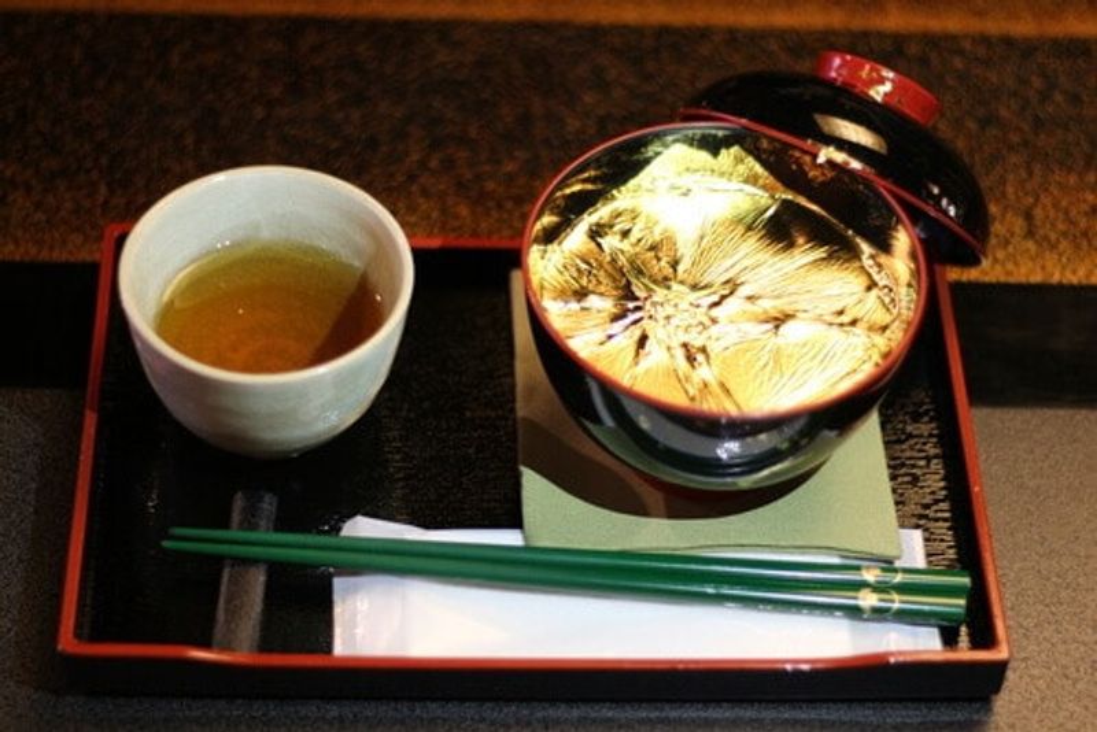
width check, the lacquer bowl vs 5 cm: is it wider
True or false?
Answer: True
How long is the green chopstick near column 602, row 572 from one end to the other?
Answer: 22.7 cm
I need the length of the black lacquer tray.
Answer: 26.8 cm
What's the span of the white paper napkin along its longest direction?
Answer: 17.3 cm
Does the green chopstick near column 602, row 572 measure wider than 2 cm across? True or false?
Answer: False
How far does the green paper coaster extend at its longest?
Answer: 11.3 cm
